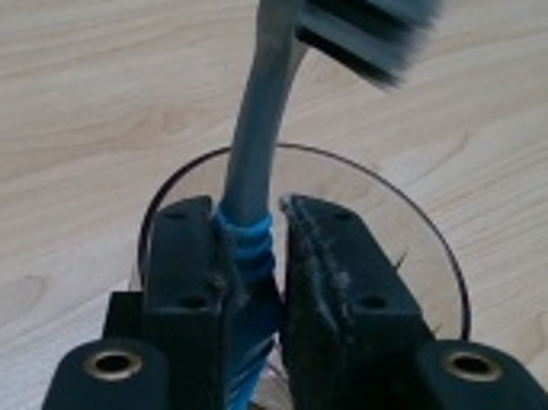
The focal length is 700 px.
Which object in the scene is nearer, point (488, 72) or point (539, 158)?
point (539, 158)

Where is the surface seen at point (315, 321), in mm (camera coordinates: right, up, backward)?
(5, -14, -87)

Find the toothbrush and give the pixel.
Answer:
(267, 104)

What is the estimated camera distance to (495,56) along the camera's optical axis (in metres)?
0.430

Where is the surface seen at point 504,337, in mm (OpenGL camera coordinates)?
(92, -54, -295)

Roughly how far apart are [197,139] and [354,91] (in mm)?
98

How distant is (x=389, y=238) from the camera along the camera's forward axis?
7.43 inches

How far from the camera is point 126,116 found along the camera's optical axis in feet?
1.035

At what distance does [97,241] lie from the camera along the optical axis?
0.880 feet

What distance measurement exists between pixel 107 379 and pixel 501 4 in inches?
18.12

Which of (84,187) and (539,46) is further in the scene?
(539,46)

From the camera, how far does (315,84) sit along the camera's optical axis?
0.367 m

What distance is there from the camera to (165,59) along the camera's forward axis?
1.144 ft

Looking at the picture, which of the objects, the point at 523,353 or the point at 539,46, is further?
the point at 539,46

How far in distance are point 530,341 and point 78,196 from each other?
194mm

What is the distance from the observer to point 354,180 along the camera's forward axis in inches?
7.34

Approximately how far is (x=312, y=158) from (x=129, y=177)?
0.130 m

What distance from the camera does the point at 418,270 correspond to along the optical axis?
183mm
